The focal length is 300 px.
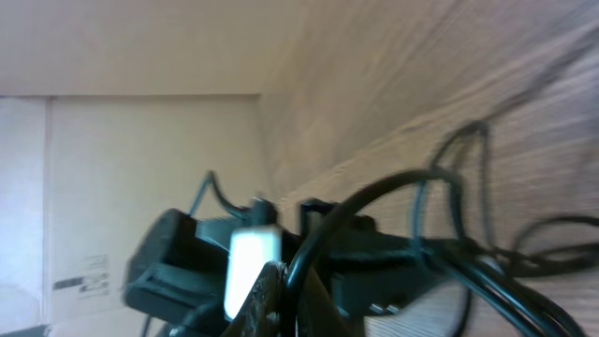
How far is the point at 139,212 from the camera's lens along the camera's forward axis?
93.4cm

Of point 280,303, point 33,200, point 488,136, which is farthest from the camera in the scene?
point 33,200

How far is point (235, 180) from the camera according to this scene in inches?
41.25

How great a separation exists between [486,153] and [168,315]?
327 millimetres

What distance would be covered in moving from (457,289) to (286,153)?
606mm

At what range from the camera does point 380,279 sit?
0.549 feet

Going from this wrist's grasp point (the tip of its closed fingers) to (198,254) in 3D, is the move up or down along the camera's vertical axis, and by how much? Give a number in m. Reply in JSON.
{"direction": "down", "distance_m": 0.025}

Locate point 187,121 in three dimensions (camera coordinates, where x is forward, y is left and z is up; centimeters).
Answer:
(105.6, 38.0, 15.9)

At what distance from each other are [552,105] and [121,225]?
40.11 inches

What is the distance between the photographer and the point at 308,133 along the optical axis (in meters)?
0.730

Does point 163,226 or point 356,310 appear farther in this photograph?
point 163,226

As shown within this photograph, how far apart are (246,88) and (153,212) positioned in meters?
0.498

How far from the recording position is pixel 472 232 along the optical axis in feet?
1.108

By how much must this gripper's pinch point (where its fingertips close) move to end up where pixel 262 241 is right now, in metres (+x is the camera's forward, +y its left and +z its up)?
(0.050, 0.016, 0.000)

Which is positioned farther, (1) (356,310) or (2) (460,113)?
(2) (460,113)

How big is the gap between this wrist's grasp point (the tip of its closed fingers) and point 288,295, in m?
0.022

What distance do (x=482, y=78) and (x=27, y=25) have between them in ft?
2.742

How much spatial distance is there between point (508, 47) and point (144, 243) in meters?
0.357

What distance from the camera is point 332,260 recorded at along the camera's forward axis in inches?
7.04

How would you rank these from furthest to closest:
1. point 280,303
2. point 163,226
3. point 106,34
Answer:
point 106,34
point 163,226
point 280,303

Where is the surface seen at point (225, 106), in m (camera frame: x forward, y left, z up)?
(1.110, 0.262, 0.222)

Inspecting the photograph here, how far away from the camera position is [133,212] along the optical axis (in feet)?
3.048

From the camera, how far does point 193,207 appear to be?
97.2cm

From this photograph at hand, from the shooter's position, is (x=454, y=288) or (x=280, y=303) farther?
(x=454, y=288)

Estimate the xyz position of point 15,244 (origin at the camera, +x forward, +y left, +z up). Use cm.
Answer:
(82.3, 76.9, -21.3)

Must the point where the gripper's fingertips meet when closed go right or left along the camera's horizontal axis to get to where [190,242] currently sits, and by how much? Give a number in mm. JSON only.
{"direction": "left", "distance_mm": 72}

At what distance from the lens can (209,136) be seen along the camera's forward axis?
1063mm
